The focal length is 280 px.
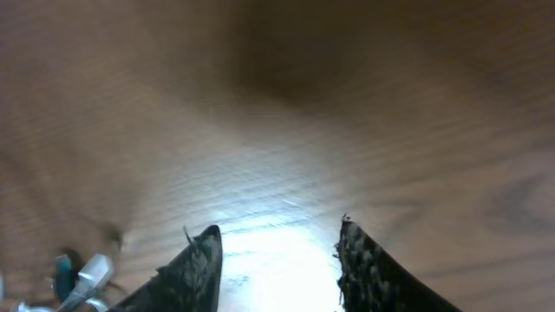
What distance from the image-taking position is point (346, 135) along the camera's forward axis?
6.55 inches

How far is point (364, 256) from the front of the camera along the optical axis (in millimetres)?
74

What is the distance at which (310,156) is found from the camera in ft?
0.552

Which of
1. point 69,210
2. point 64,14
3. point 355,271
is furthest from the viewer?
point 69,210

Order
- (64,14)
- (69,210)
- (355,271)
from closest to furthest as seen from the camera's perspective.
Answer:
(355,271)
(64,14)
(69,210)

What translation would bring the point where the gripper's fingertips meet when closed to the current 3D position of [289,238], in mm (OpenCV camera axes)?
(9, 18, 83)

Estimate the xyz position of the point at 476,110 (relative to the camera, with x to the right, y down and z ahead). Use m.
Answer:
(0.120, -0.026, 0.165)

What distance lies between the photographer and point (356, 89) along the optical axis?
6.36 inches

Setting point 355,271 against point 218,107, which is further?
point 218,107

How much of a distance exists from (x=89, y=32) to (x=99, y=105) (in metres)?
0.039

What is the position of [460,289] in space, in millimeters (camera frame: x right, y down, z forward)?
(124, 90, 187)

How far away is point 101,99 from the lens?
159 mm

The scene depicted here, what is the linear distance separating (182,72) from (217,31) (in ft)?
0.097

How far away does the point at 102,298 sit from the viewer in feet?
0.598

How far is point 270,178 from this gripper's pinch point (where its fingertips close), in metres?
0.078

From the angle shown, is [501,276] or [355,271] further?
[501,276]

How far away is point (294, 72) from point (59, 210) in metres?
0.165

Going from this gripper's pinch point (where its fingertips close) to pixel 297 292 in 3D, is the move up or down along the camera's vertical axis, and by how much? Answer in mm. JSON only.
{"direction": "down", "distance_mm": 56}

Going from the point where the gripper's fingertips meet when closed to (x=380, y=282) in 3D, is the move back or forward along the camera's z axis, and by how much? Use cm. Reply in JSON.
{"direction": "back", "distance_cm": 3.2}

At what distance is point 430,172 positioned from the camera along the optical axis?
17.2cm

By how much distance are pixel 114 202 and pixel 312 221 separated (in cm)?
12.2

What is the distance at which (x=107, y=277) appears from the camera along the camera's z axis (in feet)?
0.590

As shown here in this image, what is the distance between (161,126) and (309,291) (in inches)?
5.51

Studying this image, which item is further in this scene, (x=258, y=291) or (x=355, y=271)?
(x=258, y=291)

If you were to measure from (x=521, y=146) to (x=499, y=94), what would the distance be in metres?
0.037

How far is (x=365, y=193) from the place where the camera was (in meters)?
0.173

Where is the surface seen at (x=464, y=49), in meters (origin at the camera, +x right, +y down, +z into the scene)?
(0.108, -0.060, 0.159)
